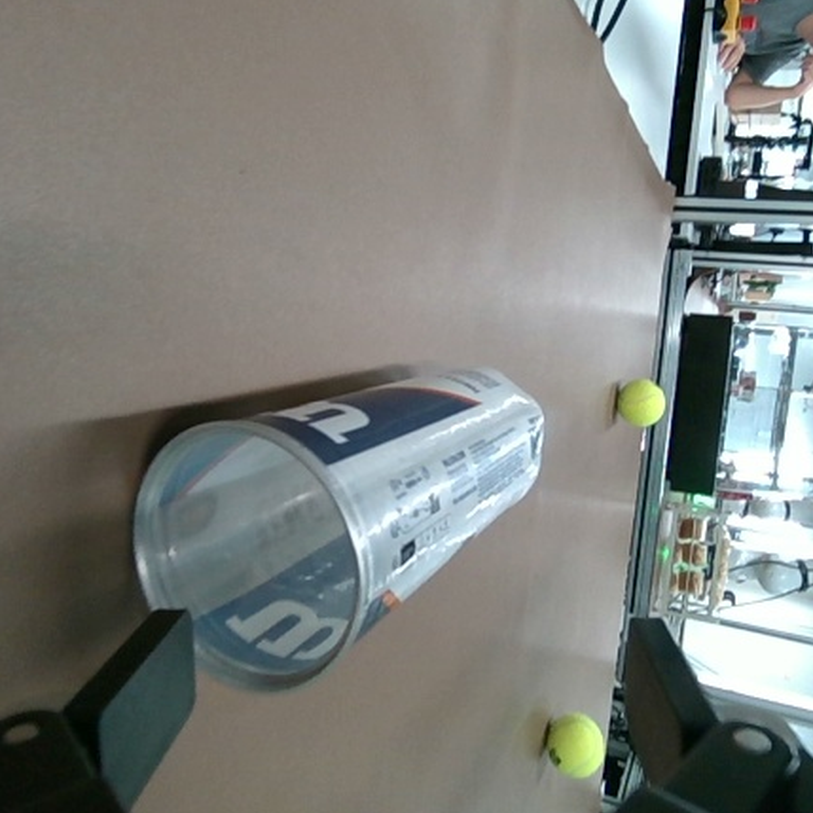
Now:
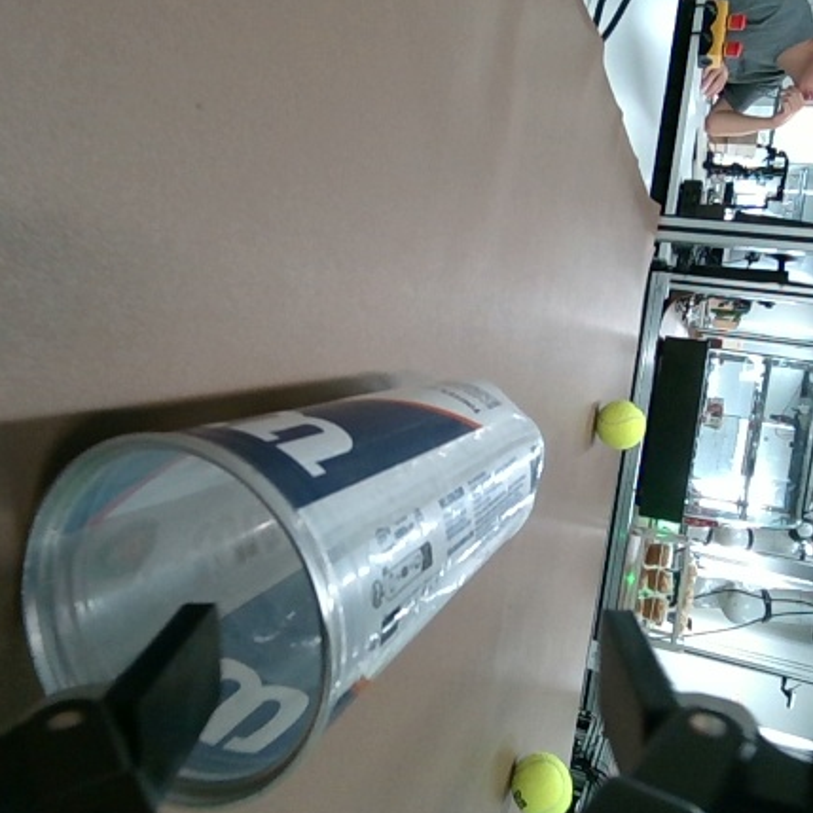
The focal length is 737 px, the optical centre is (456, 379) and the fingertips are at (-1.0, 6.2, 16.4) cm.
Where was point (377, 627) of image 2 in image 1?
[397, 553]
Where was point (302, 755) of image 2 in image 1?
[339, 657]
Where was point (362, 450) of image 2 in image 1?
[377, 424]
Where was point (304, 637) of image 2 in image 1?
[341, 582]
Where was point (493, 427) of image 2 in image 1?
[491, 404]
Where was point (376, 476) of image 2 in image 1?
[388, 443]
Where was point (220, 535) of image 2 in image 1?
[273, 506]
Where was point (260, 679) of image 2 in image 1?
[315, 614]
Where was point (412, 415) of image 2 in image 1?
[420, 398]
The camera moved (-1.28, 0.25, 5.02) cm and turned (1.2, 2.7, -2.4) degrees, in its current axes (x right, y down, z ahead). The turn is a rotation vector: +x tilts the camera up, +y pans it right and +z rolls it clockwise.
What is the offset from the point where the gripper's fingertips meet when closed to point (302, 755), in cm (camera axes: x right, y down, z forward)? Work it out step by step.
Same point in image 1: (339, 657)
Lens distortion: small
Without the rotation = (339, 657) rotated by (-1.2, -2.7, 2.4) degrees = (290, 671)
Disparity in y = 671 - 755 = -84 px
Pixels from centre = 671 - 379 = 292 px
Depth = (focal length × move down - pixels from centre × move ahead) / disparity = (737 × 0.25 - 292 × 5.02) / (-84) = (184.25 - 1465.84) / (-84) = -1281.59 / (-84) = 15.3 cm
Right of the camera = (x - centre x) × depth / focal length = (302 - 456) × 15.3 / 737 = -3.2 cm
Down from the camera = (y - centre y) × depth / focal length = (755 - 379) × 15.3 / 737 = 7.8 cm
Offset = (right, down, depth) - fingertips = (-3.2, 7.8, 15.3) - (-1.0, 6.2, 16.4) = (-2.2, 1.6, -1.1) cm
Between the fingers? maybe
